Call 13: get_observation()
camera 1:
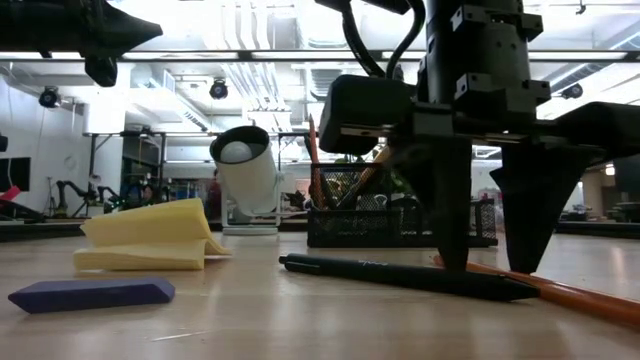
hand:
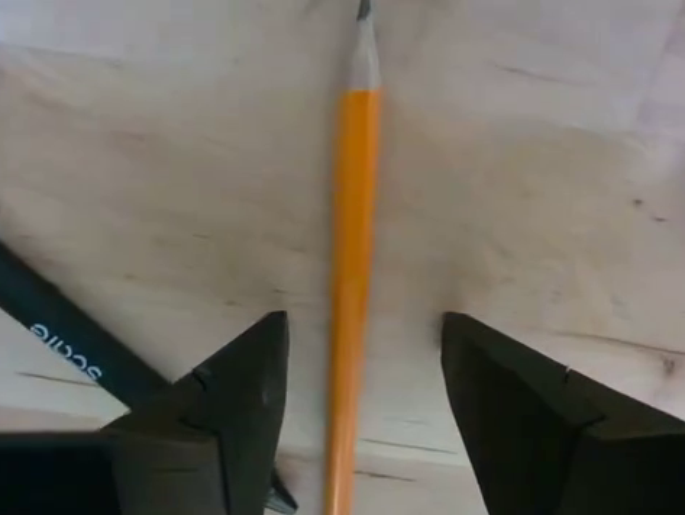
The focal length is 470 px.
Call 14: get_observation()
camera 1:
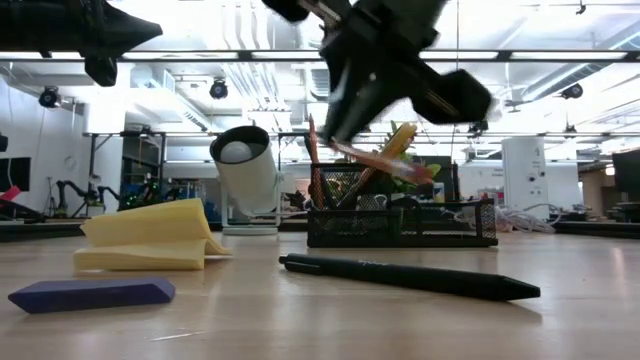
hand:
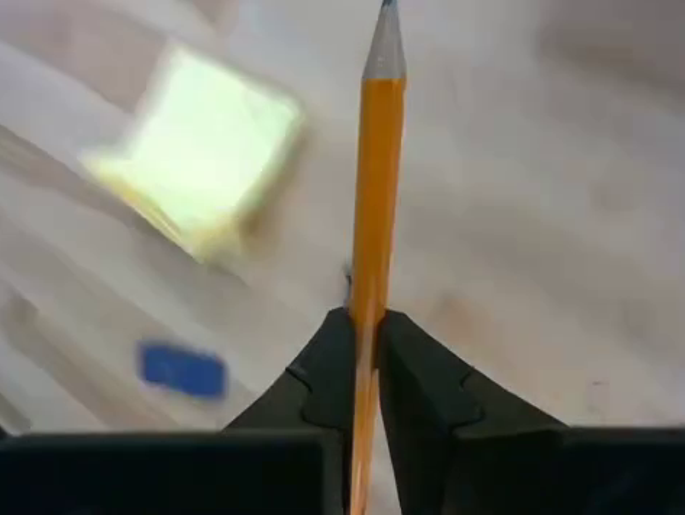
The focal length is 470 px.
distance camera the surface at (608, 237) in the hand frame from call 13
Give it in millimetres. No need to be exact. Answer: 97
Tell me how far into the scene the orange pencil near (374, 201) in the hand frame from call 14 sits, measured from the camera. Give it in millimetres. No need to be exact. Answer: 89
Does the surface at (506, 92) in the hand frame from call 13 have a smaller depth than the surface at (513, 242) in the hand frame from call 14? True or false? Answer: True
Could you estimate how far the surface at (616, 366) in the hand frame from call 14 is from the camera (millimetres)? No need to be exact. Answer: 167
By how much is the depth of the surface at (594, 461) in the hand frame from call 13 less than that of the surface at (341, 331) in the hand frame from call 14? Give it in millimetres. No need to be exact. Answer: 34
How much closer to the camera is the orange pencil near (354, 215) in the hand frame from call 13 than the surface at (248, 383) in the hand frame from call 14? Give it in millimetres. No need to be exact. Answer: 135
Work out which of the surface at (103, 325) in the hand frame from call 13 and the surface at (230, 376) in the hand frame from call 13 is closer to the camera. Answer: surface at (230, 376) in the hand frame from call 13
